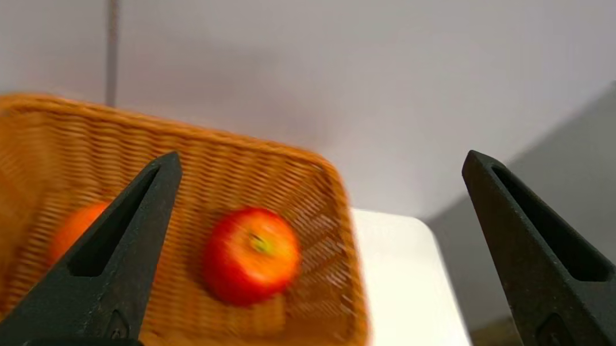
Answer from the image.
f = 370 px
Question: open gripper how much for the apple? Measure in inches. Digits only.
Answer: 3.0

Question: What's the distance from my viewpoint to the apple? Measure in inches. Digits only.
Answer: 11.0

